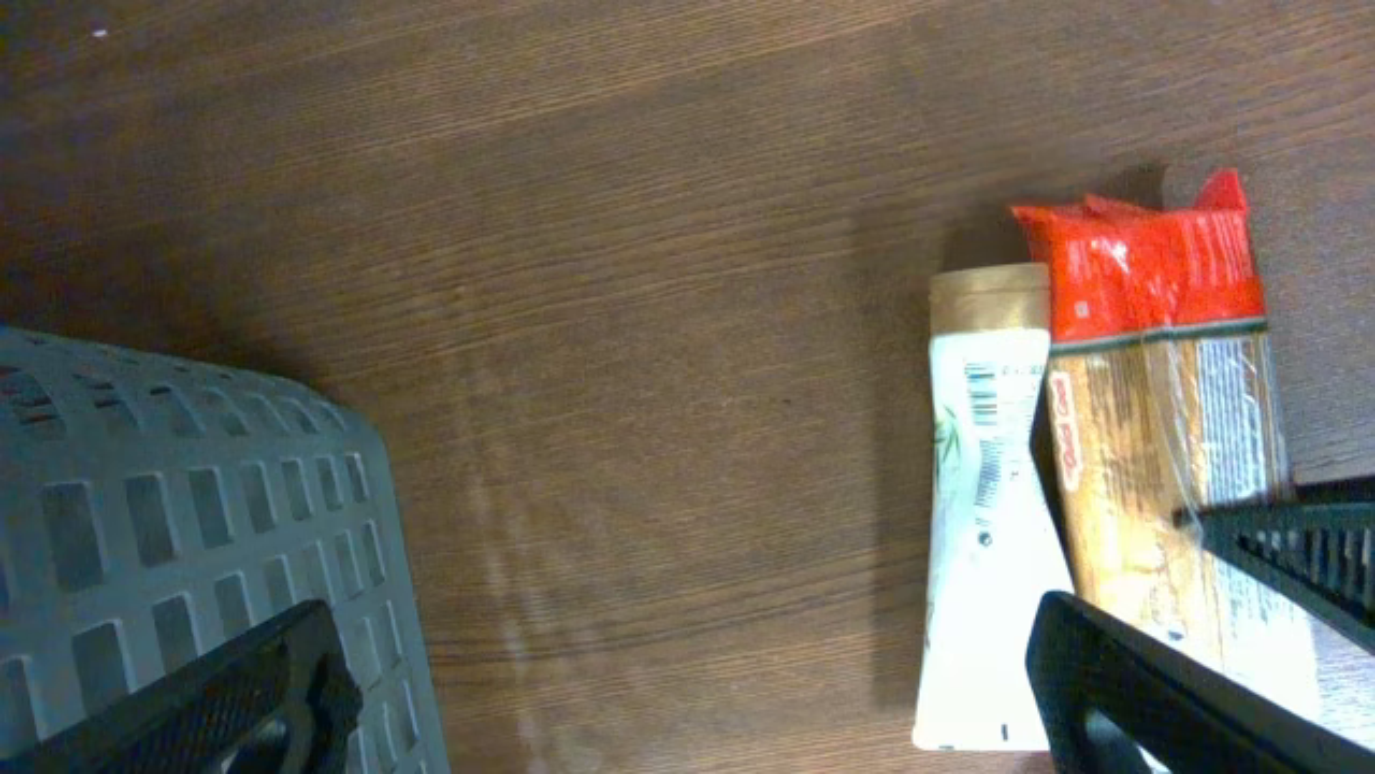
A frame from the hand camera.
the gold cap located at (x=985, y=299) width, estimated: 2.6 cm
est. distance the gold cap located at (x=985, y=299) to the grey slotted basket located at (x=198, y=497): 29.6 cm
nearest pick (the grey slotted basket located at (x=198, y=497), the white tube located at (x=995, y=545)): the grey slotted basket
